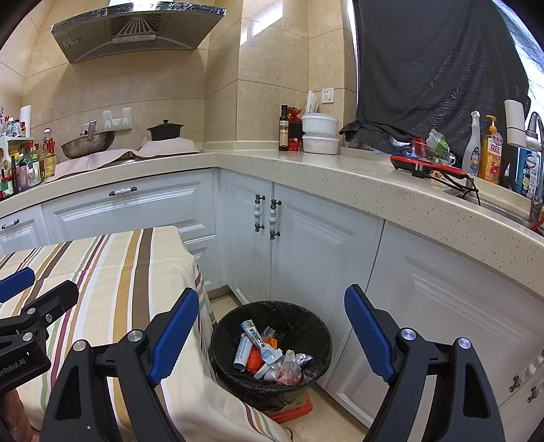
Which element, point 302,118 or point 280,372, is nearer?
point 280,372

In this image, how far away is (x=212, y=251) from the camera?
3.339 feet

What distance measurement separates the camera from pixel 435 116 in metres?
0.621

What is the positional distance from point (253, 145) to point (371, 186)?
80.3 cm

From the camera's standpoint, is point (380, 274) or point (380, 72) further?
point (380, 72)

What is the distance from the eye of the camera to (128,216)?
0.727m

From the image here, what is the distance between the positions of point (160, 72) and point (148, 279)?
4.355 feet

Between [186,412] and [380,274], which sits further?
[380,274]

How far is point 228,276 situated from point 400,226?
0.913 m

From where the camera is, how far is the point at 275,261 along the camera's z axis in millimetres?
673

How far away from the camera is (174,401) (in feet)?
0.477

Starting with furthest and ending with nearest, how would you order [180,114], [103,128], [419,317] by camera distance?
[180,114], [103,128], [419,317]

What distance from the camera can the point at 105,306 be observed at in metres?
0.252

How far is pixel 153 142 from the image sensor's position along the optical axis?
871 millimetres

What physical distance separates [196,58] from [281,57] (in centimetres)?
60.9

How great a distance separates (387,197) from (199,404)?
36.7cm

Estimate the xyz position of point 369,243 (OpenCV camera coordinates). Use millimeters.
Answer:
(184, 40, 383)

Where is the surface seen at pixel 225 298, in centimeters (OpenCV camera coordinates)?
(-25.7, 42.8, 113.6)

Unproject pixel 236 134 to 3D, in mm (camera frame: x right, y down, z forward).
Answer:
(-167, -409, 962)

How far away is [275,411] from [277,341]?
0.203m

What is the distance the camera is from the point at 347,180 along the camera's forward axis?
14.34 inches

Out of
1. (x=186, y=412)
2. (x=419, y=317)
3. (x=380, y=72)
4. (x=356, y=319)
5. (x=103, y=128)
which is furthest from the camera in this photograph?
(x=103, y=128)

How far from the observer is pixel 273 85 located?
974 millimetres
